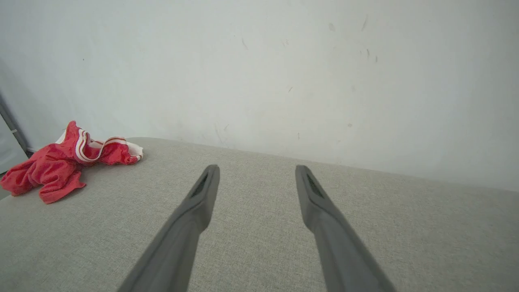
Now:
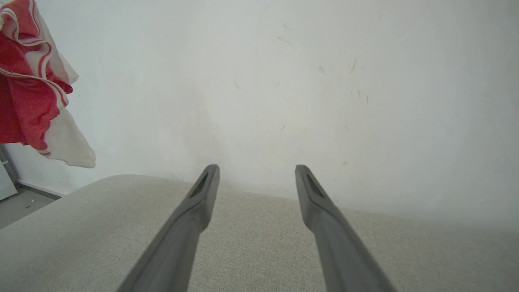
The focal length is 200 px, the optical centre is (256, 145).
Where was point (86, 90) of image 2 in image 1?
[89, 55]
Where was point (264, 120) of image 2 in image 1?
[271, 81]
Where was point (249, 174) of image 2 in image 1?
[255, 136]
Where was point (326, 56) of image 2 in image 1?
[336, 13]
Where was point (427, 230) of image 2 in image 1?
[422, 182]
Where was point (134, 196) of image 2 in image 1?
[149, 153]
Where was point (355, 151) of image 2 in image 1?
[360, 112]
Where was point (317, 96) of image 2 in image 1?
[326, 56]
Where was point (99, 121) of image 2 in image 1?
[105, 84]
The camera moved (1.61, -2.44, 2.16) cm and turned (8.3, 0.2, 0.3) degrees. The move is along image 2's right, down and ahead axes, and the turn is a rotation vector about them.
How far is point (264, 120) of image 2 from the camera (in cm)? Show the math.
Match in image 1: (271, 81)
Lens distortion: small
Without the rotation = (271, 81) rotated by (-8.3, -0.2, -0.3) degrees = (270, 112)
Shift in y = 112 - 120 = -8 px, too small to triangulate
Depth ≈ 50.7 cm
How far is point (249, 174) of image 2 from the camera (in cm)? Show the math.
Match in image 1: (255, 136)
Lens distortion: small
Without the rotation = (255, 136) rotated by (-8.3, -0.2, -0.3) degrees = (254, 165)
Shift in y = 165 - 174 = -9 px, too small to triangulate
Depth ≈ 58.5 cm
